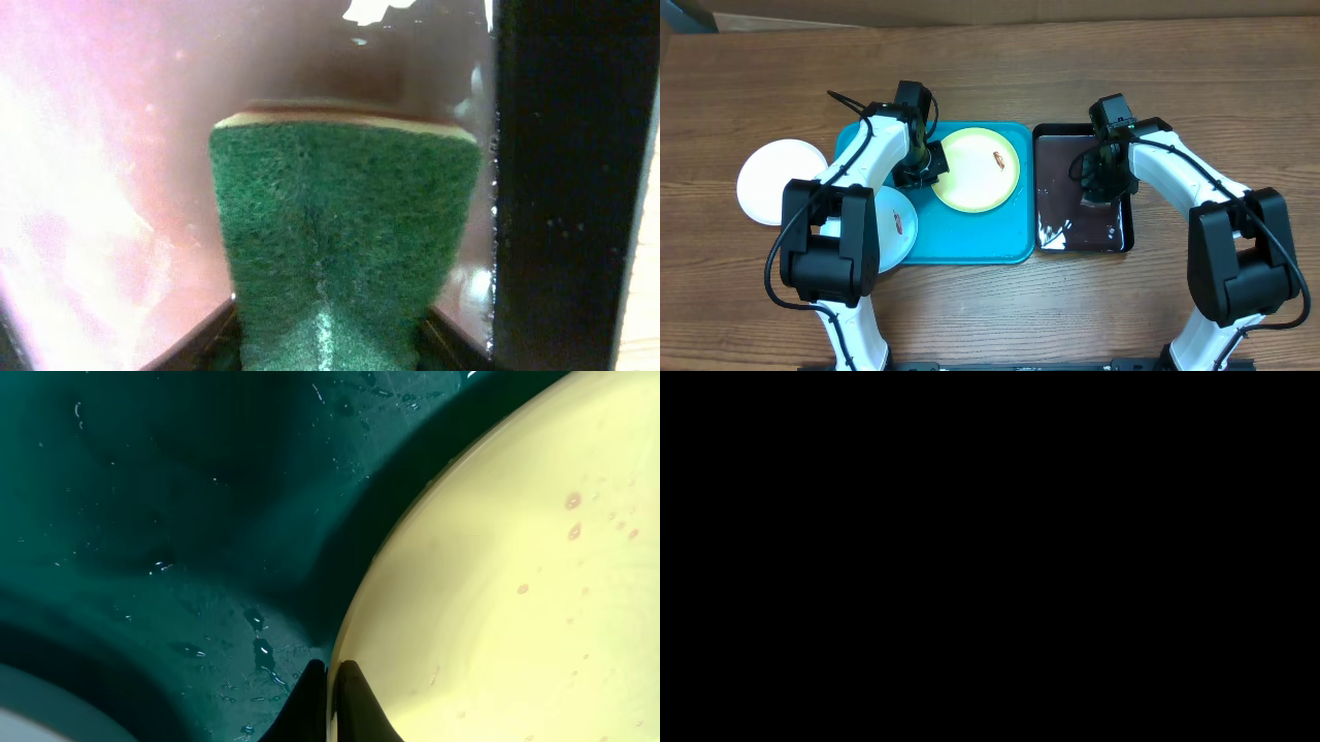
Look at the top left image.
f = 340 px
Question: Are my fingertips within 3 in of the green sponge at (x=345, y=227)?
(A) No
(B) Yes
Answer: B

